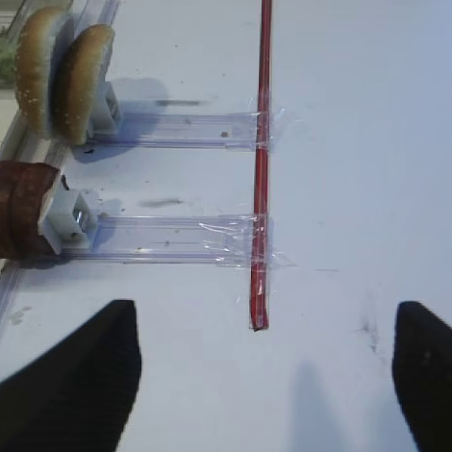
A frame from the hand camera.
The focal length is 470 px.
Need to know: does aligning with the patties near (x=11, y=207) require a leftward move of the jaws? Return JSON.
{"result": true}
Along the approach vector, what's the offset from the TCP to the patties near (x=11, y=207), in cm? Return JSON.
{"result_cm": 17}
